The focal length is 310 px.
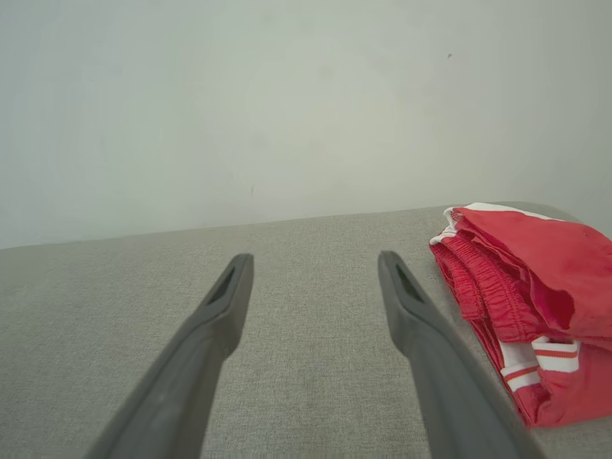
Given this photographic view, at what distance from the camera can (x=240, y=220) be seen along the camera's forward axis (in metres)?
0.691

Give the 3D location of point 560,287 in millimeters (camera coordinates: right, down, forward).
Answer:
(152, 34, 171)

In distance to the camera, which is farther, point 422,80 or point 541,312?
point 422,80

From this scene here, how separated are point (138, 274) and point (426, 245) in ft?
1.130

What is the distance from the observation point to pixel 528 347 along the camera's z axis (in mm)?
190

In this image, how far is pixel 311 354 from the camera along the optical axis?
0.237m

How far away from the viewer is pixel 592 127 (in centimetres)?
56.1

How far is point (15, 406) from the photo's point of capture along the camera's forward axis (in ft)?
0.769

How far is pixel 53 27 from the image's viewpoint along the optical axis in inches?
22.08

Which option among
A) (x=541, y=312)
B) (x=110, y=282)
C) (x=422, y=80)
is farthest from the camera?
(x=422, y=80)

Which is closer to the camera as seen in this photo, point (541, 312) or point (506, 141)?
point (541, 312)

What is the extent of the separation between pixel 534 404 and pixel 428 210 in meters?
0.325

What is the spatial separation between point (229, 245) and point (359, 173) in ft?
1.068

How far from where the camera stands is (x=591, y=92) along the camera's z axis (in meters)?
0.538

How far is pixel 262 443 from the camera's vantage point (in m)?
0.186

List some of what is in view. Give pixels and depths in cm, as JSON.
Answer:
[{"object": "garment", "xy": [588, 299], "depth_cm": 16.2}, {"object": "gathered elastic waistband", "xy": [486, 287], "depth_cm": 21.0}]

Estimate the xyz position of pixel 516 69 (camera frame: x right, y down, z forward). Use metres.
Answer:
(0.370, -0.283, 0.536)

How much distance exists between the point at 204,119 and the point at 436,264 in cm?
50.0
